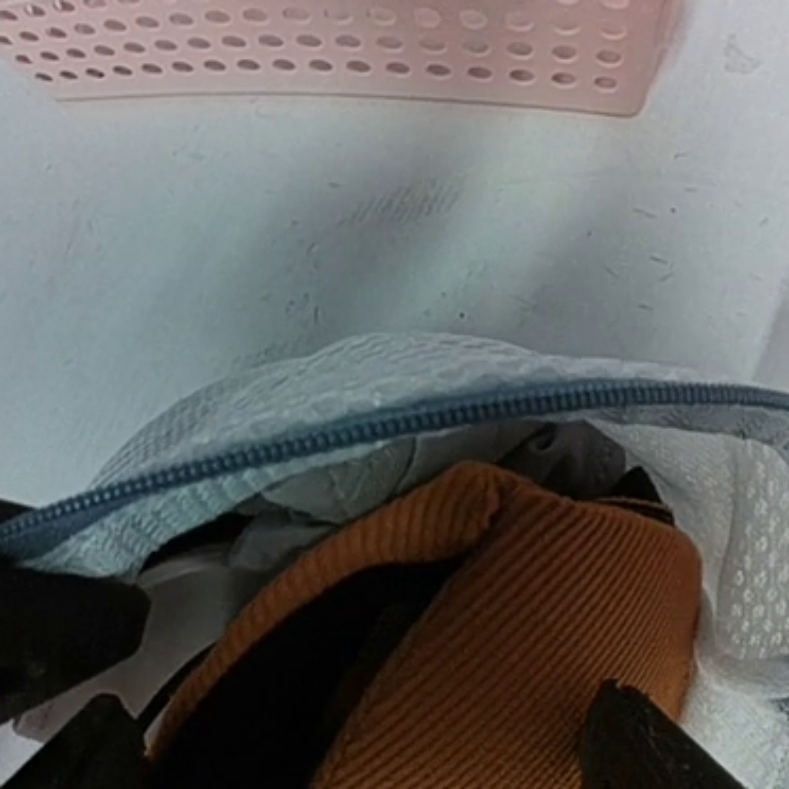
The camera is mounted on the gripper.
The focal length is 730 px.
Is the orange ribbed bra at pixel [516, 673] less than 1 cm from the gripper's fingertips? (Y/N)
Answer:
N
